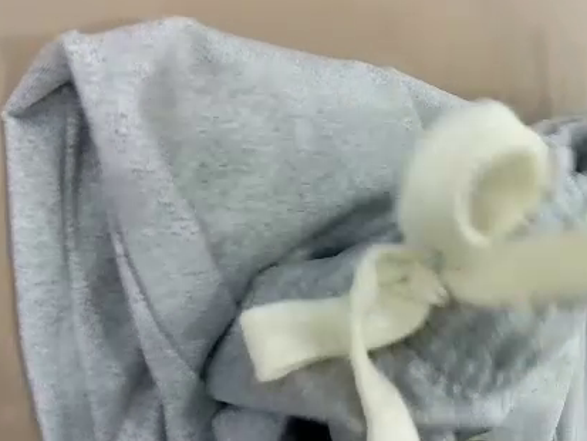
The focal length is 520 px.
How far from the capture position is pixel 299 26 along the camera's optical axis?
14.4cm

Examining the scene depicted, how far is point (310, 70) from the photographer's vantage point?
5.21 inches

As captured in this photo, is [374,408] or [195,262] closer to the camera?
[374,408]

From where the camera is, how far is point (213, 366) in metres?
0.117

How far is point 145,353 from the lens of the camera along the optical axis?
11.4 centimetres

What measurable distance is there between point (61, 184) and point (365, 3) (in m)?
0.116

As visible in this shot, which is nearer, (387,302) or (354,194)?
(387,302)

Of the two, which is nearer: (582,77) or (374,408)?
(374,408)

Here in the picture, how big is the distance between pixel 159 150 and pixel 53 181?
24 millimetres

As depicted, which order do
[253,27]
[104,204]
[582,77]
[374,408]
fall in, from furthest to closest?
[582,77]
[253,27]
[104,204]
[374,408]

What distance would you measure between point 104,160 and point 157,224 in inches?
0.70

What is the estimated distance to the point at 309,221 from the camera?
0.434 ft

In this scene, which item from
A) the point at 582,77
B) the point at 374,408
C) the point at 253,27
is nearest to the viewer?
the point at 374,408

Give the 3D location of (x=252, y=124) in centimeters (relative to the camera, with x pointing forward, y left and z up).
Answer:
(12.1, 1.0, 2.3)

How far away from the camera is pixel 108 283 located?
11.4 centimetres

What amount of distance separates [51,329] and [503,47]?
0.250 meters

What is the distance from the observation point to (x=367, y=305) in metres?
0.097

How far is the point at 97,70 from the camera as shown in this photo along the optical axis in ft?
0.300

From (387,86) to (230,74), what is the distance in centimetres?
5.9

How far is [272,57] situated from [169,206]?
0.151ft

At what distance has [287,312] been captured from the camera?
0.102 m

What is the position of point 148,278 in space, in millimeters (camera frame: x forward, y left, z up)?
(109, 32, -12)

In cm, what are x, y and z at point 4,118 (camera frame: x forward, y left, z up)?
(9.1, 5.9, 2.0)
